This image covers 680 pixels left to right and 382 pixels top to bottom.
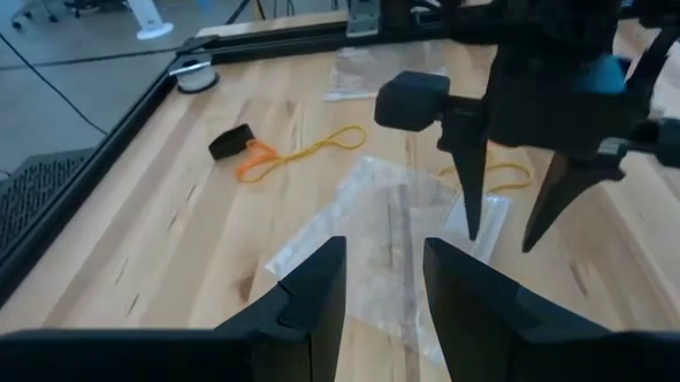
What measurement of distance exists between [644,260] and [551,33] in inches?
7.79

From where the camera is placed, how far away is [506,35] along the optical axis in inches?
7.38

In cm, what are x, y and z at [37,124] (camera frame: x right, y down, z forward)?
(-185.5, -40.6, 234.1)

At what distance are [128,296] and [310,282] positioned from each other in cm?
31.1

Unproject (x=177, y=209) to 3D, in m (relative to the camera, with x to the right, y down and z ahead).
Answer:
(-0.168, 0.020, 0.392)

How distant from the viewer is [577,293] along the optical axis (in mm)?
256

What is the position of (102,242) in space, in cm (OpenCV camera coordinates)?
(-23.4, 5.1, 37.5)

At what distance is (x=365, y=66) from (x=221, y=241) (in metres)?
0.338

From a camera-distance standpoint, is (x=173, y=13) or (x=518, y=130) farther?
(x=173, y=13)

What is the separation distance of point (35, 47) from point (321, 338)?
178.19 inches

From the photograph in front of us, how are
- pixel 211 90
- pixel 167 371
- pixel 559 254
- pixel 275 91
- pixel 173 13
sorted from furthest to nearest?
pixel 173 13
pixel 211 90
pixel 275 91
pixel 559 254
pixel 167 371

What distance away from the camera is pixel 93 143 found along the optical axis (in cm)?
205.5

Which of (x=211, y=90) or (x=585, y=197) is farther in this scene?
(x=211, y=90)

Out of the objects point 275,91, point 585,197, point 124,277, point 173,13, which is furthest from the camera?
point 173,13

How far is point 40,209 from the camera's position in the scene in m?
0.401

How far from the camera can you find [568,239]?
288mm

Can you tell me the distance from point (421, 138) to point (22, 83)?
3.564 meters

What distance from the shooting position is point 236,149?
1.453 feet

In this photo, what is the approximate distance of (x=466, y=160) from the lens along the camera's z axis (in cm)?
22.7

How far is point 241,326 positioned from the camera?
0.059 m

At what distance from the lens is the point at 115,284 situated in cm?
33.3

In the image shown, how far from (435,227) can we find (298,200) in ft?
0.445

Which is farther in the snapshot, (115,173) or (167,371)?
(115,173)
